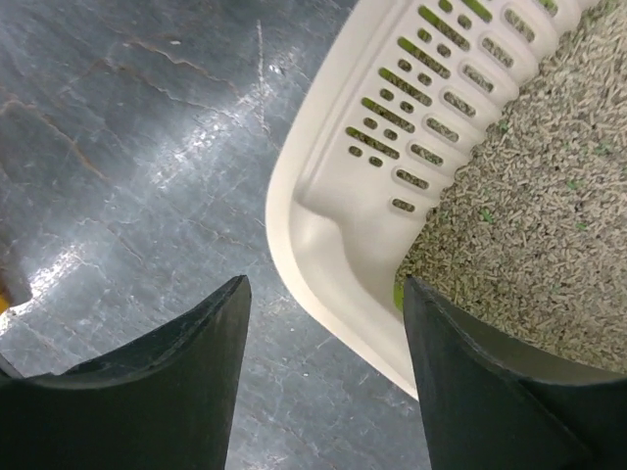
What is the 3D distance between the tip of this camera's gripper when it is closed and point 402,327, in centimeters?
5.1

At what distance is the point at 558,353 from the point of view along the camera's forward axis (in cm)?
26.8

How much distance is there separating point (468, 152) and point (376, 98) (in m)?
0.05

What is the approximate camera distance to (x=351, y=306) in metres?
0.19

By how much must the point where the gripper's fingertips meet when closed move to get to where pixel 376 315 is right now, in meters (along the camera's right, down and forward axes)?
(0.023, 0.017, 0.032)

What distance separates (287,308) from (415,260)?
103 millimetres

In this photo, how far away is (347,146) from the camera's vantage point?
178mm

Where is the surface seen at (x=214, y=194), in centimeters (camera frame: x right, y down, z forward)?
(-6.7, -2.8, 29.1)

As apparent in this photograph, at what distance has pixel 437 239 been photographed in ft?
0.82

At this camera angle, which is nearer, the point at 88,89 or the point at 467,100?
the point at 467,100

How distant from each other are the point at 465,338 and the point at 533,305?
7.65 inches

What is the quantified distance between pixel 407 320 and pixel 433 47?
0.349ft

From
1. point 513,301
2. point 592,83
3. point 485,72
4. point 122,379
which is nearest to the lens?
point 122,379

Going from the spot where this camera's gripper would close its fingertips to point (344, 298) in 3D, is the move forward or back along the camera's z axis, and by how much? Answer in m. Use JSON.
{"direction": "forward", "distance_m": 0.037}

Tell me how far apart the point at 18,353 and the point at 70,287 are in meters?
0.09

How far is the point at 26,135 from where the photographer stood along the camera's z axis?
299 mm

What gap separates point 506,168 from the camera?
23.1 centimetres

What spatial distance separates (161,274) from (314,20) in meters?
0.20

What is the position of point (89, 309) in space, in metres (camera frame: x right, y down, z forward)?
(-0.173, 0.058, 0.333)

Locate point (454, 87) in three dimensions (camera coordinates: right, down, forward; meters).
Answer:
(0.057, -0.060, 0.169)

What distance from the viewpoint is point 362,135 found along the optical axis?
0.18m

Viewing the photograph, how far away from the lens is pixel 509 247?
0.790 ft

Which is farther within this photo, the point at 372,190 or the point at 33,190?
the point at 33,190

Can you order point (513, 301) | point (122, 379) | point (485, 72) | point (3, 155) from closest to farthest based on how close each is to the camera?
point (122, 379), point (485, 72), point (513, 301), point (3, 155)

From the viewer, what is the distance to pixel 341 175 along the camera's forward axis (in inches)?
7.16

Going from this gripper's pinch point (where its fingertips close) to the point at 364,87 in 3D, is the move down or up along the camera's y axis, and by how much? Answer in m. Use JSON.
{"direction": "up", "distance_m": 0.078}
